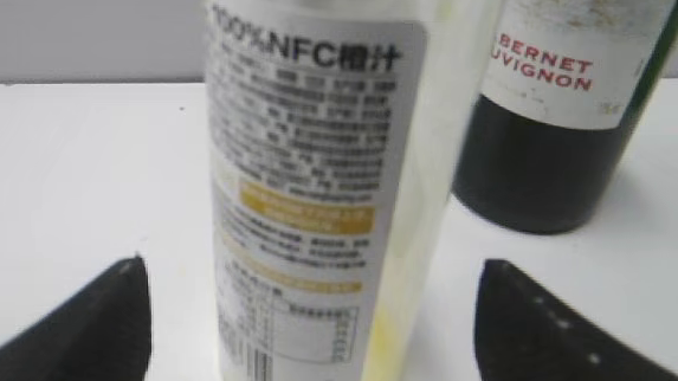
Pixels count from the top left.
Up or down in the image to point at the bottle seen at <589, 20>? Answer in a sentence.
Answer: To point right at the bottle seen at <589, 20>, the image-frame shift for the gripper is up.
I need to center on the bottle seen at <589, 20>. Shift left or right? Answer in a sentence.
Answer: To bring the tool in line with the bottle seen at <589, 20>, nudge it right.
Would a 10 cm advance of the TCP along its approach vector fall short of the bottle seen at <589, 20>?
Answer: no
